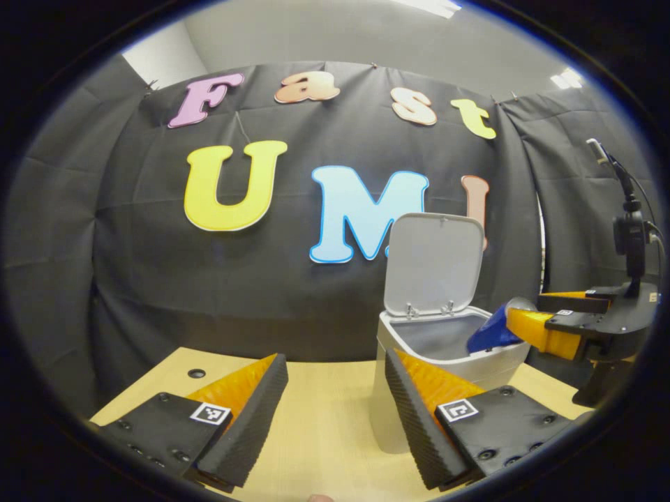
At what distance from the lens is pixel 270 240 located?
2.158ft

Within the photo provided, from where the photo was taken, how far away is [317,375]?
57.7 cm

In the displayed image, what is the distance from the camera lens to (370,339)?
68.1cm

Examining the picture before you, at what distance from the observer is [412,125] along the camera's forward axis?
74.6 centimetres

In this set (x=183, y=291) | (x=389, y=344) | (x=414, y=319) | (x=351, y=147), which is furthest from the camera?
(x=351, y=147)

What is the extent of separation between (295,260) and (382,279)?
10.89 inches

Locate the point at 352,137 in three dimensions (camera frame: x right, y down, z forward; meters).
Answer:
(0.067, -0.473, 0.722)

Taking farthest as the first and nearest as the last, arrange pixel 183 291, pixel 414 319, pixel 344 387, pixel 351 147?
pixel 351 147
pixel 183 291
pixel 344 387
pixel 414 319

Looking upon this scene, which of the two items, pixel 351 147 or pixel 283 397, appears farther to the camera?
pixel 351 147

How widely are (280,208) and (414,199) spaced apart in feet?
1.507

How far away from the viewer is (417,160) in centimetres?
74.7

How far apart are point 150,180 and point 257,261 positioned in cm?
59.9

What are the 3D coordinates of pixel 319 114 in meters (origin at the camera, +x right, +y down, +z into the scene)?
(-0.058, -0.597, 0.709)

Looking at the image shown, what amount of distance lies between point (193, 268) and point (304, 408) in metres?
0.578

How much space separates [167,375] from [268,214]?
26.38 inches

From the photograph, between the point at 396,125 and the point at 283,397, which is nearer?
the point at 283,397

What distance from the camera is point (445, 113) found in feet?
2.509

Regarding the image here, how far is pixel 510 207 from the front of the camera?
795 millimetres

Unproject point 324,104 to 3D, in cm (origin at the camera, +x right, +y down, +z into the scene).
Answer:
(-3.8, -66.2, 71.1)

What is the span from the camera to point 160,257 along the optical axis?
608 millimetres

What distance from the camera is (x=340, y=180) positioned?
0.701 m

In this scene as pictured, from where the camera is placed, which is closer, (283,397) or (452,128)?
(283,397)

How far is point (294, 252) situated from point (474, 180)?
798mm
